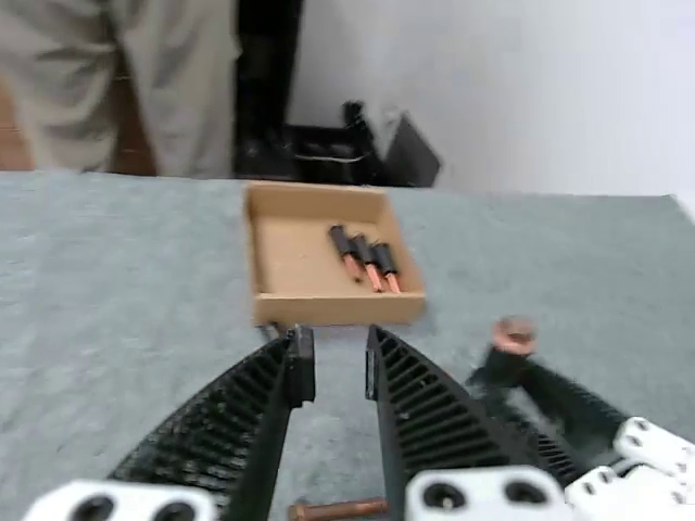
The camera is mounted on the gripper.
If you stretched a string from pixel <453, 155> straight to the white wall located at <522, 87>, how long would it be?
291mm

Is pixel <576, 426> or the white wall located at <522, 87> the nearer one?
pixel <576, 426>

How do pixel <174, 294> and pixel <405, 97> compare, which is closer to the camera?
pixel <174, 294>

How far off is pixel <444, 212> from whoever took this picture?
583mm

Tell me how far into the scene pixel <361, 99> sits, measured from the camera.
1822mm

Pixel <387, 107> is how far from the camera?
1693mm

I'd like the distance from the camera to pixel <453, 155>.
1303mm

